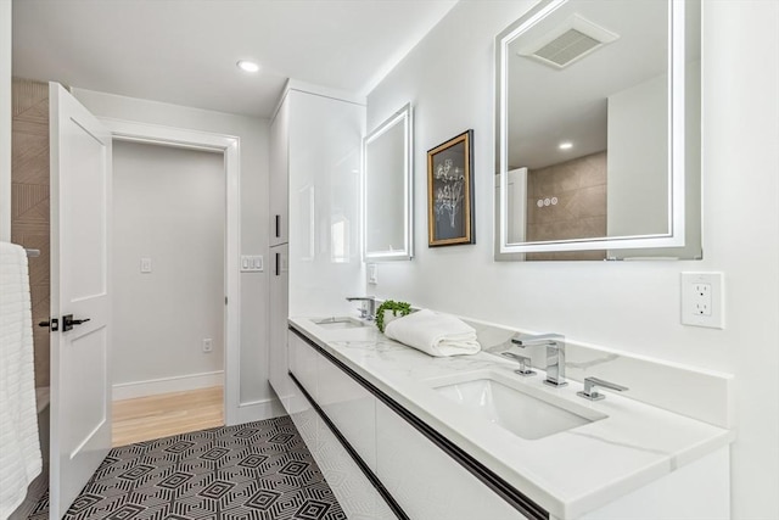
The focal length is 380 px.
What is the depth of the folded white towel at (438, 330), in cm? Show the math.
Opposite edges: (385, 325), (481, 347)
Physical size ~ 35.7 cm
Apparent size = sqrt((481 - 385)**2 + (347 - 325)**2) = 98 px
Depth = focal length * physical size / apparent size = 380 * 35.7 / 98 = 138.4 cm
